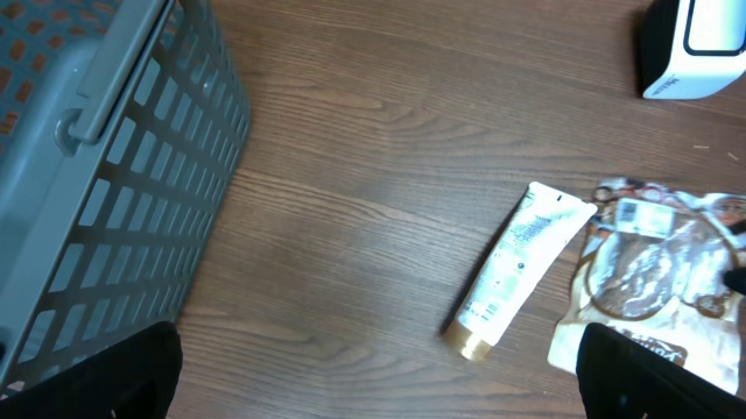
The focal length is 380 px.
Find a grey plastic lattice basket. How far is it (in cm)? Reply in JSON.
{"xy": [125, 103], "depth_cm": 19.0}
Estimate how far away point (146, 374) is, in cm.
8.0
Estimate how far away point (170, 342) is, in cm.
9.0
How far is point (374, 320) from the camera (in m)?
0.426
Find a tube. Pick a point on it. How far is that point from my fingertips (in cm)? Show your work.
Where the fingertips would meet: pixel (371, 344), depth ≈ 9.5 cm
Tube: pixel (553, 214), depth ≈ 41.0 cm
Ahead = object depth − fingertip depth = 41.0 − 9.5 = 31.5 cm
Right of the fingertips ≈ 19.5 cm
Down from the fingertips ≈ -2.9 cm
Distance = √(ahead² + right² + down²) = √(31.5² + 19.5² + (-2.9)²) = 37.2 cm
